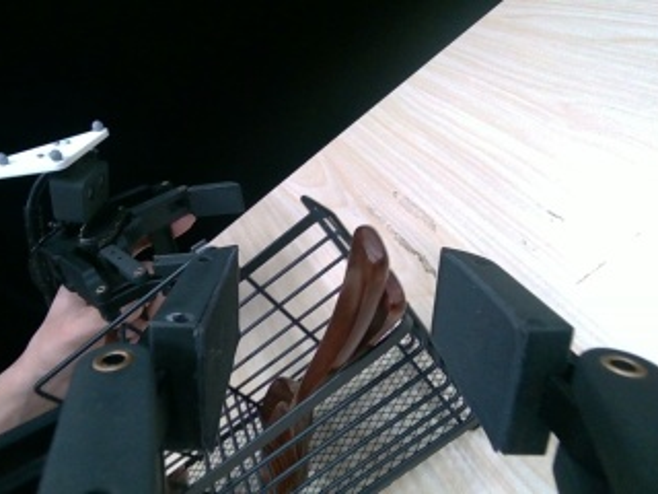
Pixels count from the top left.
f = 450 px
**How far is the spot at pixel <93, 287> from the spot at pixel <272, 363> in cm?**
13.6 centimetres

**How far is the spot at pixel <490, 348> from the spot at pixel <432, 276> in cm?**
23.4 centimetres

**How far is the spot at pixel <87, 81> from the spot at pixel <406, 324> in cm?**
92.2 centimetres

**Give the depth of the spot at pixel <313, 390> relative to the camera. Measure in cm.**
16.0 centimetres

